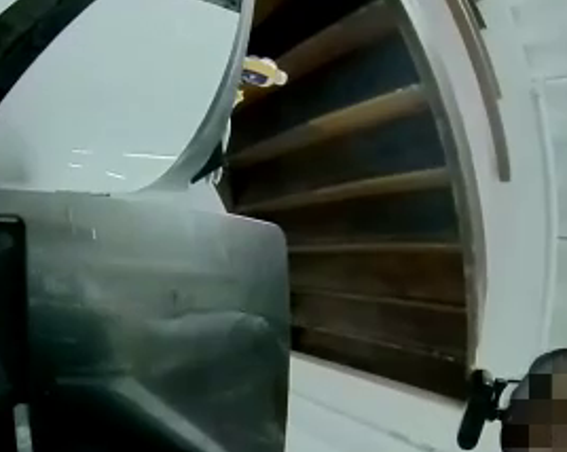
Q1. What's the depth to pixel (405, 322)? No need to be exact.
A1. 1.65m or so.

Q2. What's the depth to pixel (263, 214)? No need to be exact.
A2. 1.99m or so.

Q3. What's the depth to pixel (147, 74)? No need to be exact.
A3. 0.39m or so.

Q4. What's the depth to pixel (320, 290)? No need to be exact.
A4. 1.86m or so.

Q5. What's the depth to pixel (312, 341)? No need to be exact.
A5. 2.21m or so.

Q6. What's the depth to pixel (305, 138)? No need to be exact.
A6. 1.54m or so.

